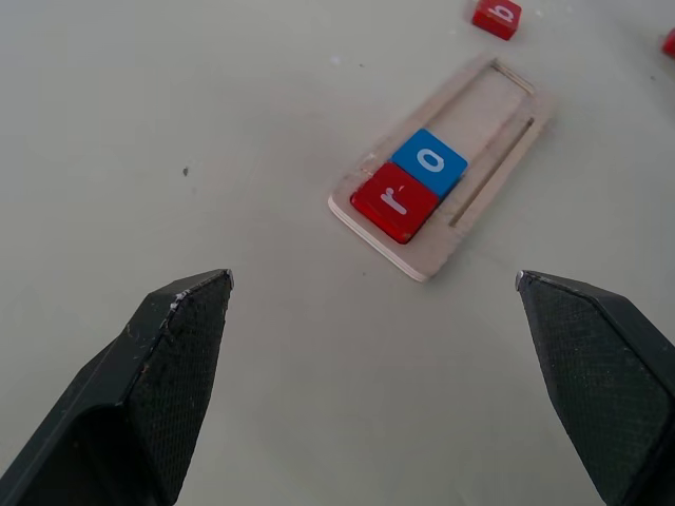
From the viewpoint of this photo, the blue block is 20.0 cm away.
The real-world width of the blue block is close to 3.1 cm.
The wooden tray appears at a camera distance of 22.7 cm.
